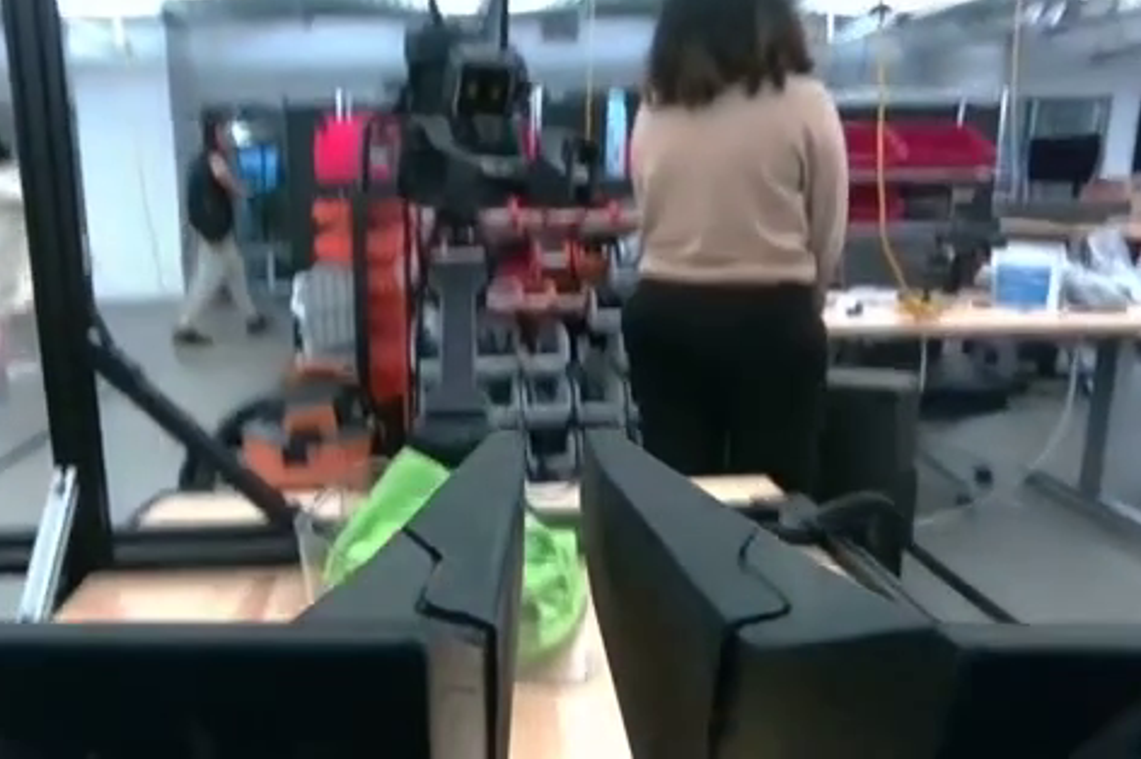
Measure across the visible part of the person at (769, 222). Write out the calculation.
True size ≈ 40.0 cm
Edges: (642, 215), (845, 227)
Size in pixels = √((845 - 642)² + (227 - 215)²) = 203 px
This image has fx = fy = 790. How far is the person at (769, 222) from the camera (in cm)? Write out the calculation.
Depth = focal length · true size / size in pixels = 790 · 40.0 / 203 = 155.7 cm
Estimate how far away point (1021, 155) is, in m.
3.947
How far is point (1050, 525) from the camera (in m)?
2.657
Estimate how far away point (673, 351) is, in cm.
164.2
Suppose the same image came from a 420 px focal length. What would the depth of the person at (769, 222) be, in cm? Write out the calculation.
Depth = focal length · true size / size in pixels = 420 · 40.0 / 203 = 82.8 cm
